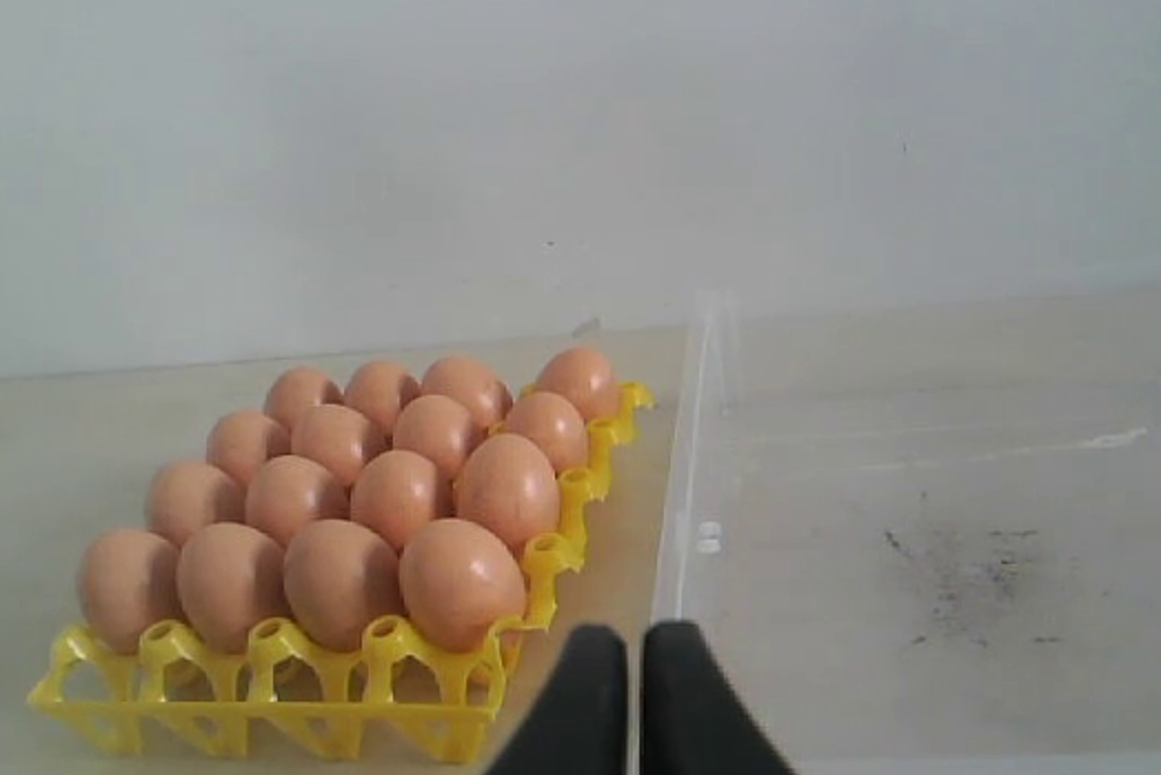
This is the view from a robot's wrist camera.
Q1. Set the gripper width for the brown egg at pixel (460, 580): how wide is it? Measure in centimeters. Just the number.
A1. 4.2

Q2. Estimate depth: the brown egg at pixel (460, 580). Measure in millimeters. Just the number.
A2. 398

